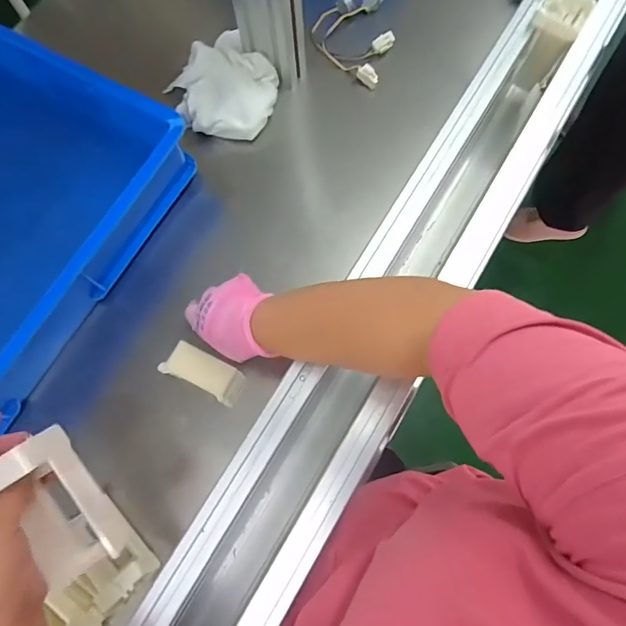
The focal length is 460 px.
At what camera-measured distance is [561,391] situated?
0.703 ft

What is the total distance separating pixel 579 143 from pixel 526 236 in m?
0.328

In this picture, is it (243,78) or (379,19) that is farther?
(379,19)

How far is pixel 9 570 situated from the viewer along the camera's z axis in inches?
11.28

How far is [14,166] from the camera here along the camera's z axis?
72.6cm

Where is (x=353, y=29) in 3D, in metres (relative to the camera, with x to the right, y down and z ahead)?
(0.064, -0.448, 0.732)

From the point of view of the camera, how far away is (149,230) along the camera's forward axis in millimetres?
607

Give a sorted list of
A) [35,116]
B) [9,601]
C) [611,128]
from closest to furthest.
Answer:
1. [9,601]
2. [35,116]
3. [611,128]

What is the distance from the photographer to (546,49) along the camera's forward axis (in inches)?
21.05

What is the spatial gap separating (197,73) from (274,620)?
661mm

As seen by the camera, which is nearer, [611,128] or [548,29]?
[548,29]

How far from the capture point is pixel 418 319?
317 mm

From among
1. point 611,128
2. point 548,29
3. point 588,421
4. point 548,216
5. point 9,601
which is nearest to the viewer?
point 588,421

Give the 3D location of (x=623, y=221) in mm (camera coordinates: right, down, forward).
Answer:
(924, -271, 1384)

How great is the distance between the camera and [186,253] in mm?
644

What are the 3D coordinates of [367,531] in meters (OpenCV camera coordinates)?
(0.044, 0.176, 0.373)

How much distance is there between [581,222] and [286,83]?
116.6 cm

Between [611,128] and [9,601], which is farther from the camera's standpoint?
[611,128]

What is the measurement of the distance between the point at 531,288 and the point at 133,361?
116.3 centimetres

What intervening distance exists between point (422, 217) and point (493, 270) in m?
0.815

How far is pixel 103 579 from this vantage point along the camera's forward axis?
47.0cm

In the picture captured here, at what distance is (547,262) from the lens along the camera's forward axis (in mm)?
1385

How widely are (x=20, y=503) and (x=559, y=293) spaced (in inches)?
56.40
